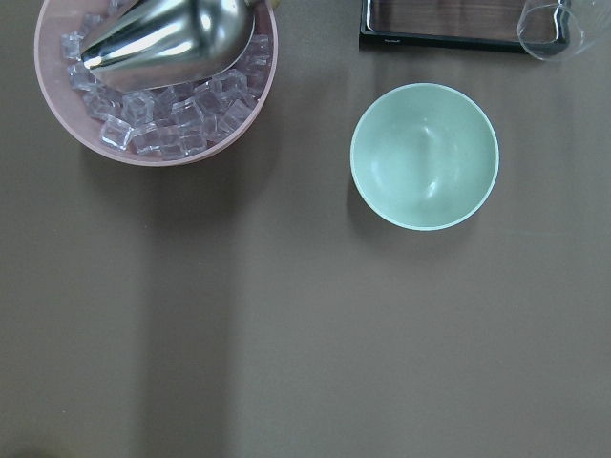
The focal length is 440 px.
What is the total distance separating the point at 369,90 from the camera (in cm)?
46.1

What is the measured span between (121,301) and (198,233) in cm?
10.3

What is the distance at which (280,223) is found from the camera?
45.3 cm

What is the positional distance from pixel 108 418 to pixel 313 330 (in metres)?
0.22

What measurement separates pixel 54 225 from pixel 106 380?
165 mm

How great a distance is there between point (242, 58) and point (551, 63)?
32.5 cm

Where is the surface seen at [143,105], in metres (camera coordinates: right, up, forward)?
(-0.146, 0.110, 0.395)

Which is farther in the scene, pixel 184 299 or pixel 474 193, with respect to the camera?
pixel 184 299

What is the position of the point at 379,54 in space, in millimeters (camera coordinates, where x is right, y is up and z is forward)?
(76, 181, 463)

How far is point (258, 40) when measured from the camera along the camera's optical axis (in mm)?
386

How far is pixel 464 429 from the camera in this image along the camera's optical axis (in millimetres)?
447

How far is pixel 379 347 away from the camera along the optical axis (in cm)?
44.9

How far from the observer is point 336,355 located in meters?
0.45

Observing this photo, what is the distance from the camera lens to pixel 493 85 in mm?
463

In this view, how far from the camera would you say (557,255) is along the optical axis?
0.46 meters

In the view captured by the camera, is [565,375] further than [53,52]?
Yes

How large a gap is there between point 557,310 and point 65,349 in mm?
502

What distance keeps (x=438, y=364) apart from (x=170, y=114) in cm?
35.6

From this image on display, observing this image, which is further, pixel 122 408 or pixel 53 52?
pixel 122 408

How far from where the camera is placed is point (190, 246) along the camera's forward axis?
0.45m

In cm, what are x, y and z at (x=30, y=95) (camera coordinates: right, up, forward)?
(-28.6, 13.6, 45.4)
